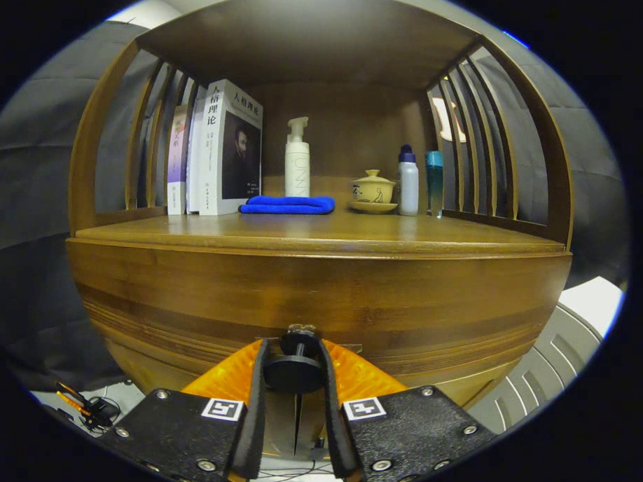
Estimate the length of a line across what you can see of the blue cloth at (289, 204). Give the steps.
Physical size ~ 13.4 cm
Edges: (245, 204), (334, 206)
Size in the image = sqrt((334 - 245)**2 + (206 - 204)**2) = 89 px
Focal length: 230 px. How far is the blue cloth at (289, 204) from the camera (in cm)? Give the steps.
Depth = focal length * physical size / size in the image = 230 * 13.4 / 89 = 34.6 cm
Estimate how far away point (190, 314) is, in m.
0.151
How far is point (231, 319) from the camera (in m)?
0.145
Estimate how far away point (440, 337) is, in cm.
12.3
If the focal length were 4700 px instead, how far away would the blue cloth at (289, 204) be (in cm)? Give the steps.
Depth = focal length * physical size / size in the image = 4700 * 13.4 / 89 = 707.6 cm
